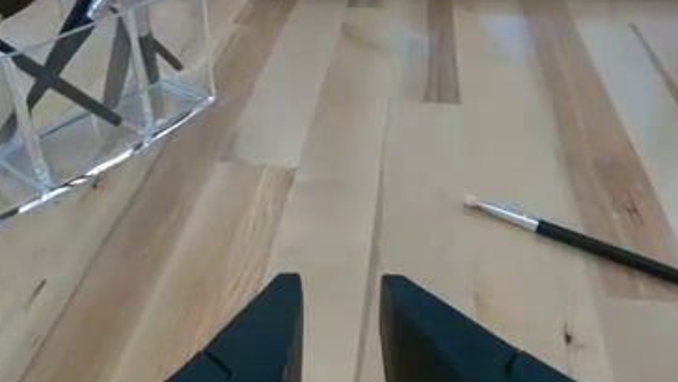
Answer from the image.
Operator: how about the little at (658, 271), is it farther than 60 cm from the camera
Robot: No.
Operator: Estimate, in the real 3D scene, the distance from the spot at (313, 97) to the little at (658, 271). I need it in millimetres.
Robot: About 220 mm.
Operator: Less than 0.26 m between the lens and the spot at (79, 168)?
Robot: No.
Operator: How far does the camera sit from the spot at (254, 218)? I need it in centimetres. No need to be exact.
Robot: About 29 cm.
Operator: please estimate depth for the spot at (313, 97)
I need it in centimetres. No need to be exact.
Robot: About 39 cm.
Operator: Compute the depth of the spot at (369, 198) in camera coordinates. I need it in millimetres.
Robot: About 308 mm.
